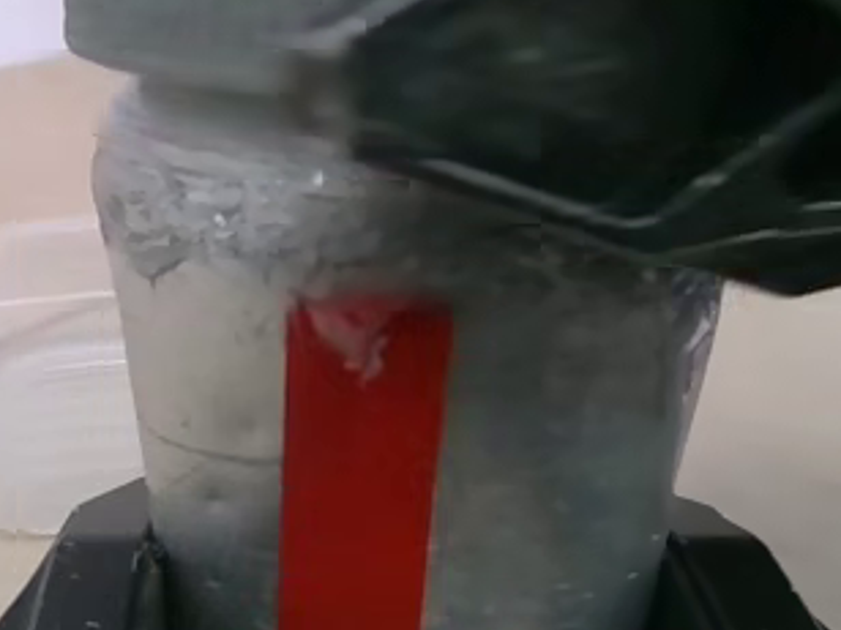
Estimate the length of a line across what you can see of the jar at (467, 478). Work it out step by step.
True span: about 3.6 cm
Edges: (152, 506), (674, 460)
Span in the image = sqrt((674 - 152)^2 + (506 - 460)^2) = 524 px
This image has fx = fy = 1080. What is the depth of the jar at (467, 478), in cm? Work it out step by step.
Depth = focal length * true span / span in the image = 1080 * 3.6 / 524 = 7.4 cm
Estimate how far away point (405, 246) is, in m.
0.059
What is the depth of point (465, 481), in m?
0.064
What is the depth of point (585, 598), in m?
0.071
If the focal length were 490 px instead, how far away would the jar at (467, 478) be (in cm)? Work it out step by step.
Depth = focal length * true span / span in the image = 490 * 3.6 / 524 = 3.4 cm
